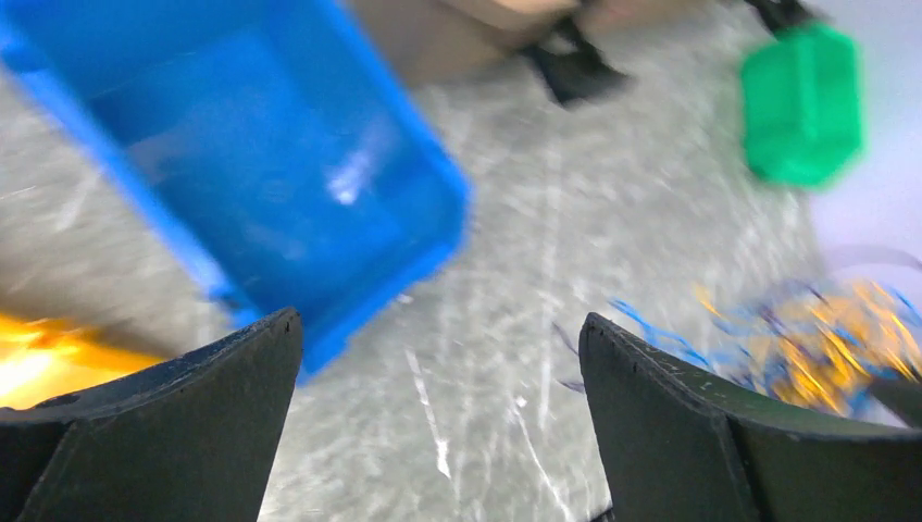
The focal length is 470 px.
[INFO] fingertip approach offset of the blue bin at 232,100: 8.7 in
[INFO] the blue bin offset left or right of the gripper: Left by 6.3 in
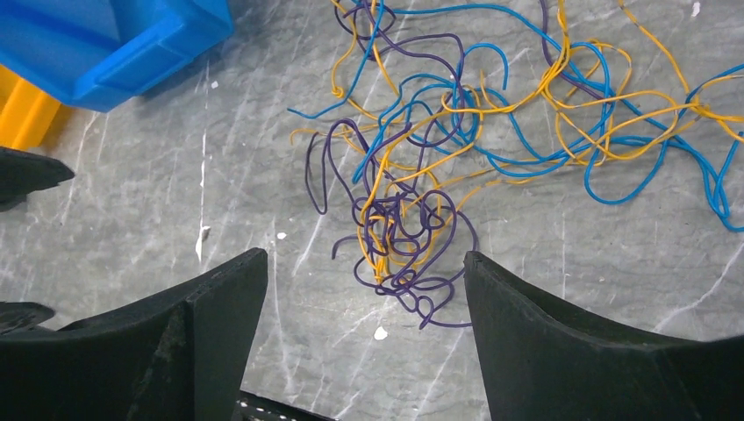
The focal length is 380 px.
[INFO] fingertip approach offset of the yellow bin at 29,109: 8.8 in
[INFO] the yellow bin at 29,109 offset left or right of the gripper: Left by 13.0 in
